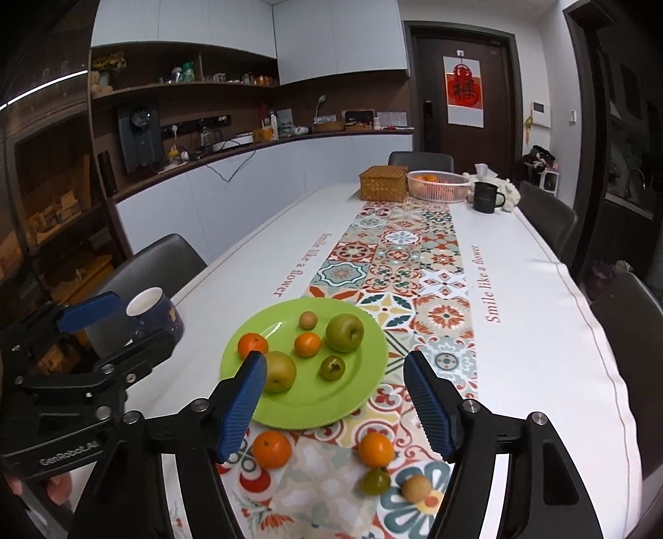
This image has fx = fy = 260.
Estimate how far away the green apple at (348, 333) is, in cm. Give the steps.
Real size ≈ 4.9 cm
Opposite edges: (326, 328), (363, 337)
Apparent size = sqrt((363 - 326)^2 + (337 - 328)^2) = 38 px
Depth = focal length * real size / apparent size = 260 * 4.9 / 38 = 33.5 cm
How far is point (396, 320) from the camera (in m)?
0.386
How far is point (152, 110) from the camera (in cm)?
90.2
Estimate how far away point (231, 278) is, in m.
0.541
